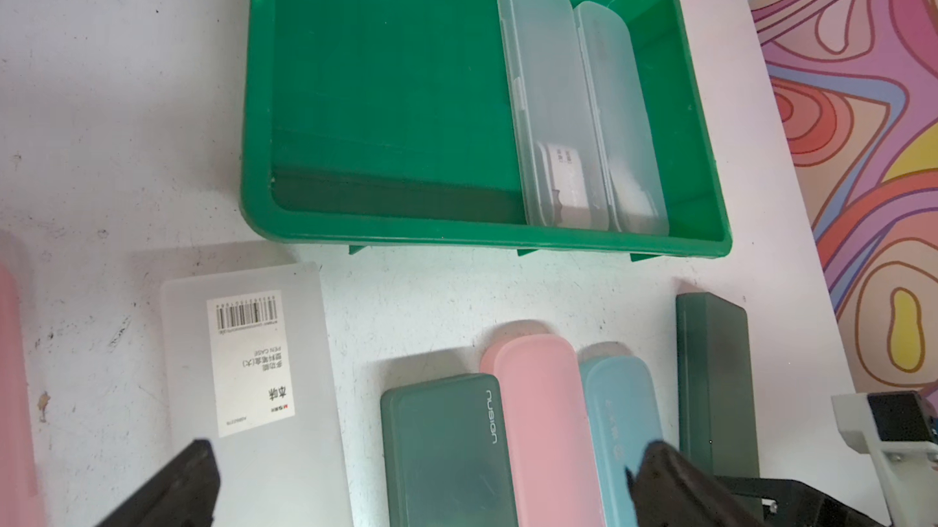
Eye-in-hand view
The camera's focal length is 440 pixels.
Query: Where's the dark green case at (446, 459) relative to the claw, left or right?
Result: Hmm, right.
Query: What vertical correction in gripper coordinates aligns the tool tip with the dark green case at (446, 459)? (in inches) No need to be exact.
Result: Move 5 inches down.
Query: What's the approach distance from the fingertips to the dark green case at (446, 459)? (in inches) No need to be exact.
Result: 4 inches ahead.
